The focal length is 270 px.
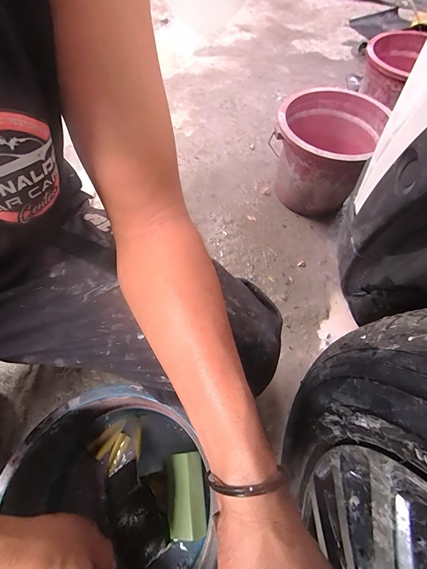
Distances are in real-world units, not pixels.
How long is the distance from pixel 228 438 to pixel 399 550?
0.13 m

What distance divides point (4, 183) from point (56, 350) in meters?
0.19

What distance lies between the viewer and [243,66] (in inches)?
44.36

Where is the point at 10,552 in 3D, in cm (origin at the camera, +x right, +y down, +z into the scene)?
(-16.9, 22.2, 22.7)

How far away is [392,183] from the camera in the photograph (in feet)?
0.63

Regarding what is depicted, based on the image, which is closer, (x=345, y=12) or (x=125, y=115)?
(x=125, y=115)

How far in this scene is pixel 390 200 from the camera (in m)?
0.20

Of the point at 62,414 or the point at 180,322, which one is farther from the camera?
the point at 62,414

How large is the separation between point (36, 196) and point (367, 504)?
0.37 m

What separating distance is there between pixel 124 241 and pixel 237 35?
56.24 inches

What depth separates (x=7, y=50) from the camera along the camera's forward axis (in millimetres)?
138

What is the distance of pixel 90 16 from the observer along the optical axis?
5.94 inches

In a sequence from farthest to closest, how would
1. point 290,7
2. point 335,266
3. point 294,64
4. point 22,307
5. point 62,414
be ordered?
point 290,7, point 294,64, point 335,266, point 62,414, point 22,307

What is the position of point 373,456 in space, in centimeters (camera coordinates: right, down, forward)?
(12.5, 13.5, 21.4)

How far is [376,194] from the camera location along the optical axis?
22.4cm

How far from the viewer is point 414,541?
0.18 meters

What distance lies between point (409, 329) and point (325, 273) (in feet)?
1.76

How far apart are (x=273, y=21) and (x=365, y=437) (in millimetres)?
1714

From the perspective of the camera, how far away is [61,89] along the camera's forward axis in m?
0.18

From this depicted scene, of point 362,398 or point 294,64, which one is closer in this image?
point 362,398

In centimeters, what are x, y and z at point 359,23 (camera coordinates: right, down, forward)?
(65.5, -117.4, 123.3)

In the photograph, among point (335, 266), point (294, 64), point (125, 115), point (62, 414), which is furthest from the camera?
point (294, 64)

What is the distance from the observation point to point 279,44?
1.21 m
